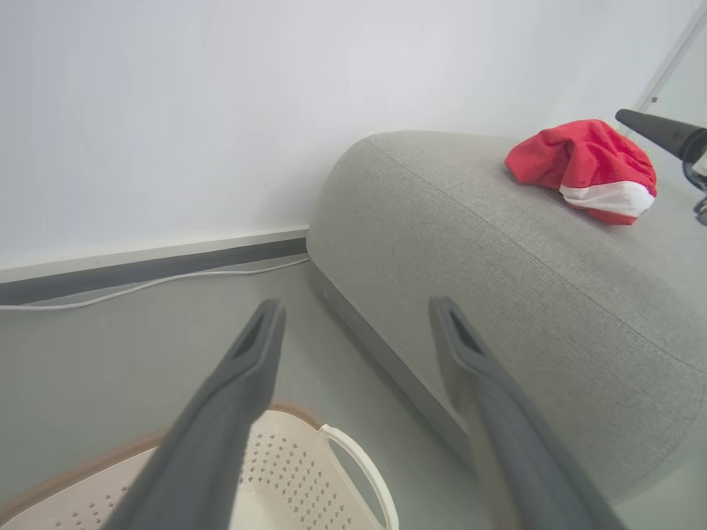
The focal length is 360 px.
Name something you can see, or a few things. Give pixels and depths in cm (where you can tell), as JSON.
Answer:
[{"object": "white cable", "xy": [113, 295]}, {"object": "pale wall", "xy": [186, 110], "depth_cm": 51.8}]

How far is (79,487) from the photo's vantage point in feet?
0.884

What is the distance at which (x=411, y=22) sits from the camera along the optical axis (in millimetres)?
626

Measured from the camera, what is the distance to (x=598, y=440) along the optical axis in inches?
12.59

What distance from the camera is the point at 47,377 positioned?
0.448 metres

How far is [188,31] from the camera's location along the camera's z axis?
45.7 centimetres

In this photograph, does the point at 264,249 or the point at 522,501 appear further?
the point at 264,249

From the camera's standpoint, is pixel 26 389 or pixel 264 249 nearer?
pixel 26 389

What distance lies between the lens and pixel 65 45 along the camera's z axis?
15.67 inches

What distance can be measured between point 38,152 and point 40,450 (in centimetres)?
35.4

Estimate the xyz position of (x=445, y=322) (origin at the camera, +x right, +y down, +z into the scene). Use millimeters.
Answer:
(24, 15, 93)

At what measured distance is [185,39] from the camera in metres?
0.461

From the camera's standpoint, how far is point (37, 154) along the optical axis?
44.7 cm

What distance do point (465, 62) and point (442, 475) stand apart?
0.784 meters

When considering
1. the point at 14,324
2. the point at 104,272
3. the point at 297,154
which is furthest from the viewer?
the point at 297,154

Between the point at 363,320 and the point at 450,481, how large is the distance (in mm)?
266

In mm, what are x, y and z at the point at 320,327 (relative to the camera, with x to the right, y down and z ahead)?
(-60, 116, 672)

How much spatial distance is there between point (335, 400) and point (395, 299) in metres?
0.197
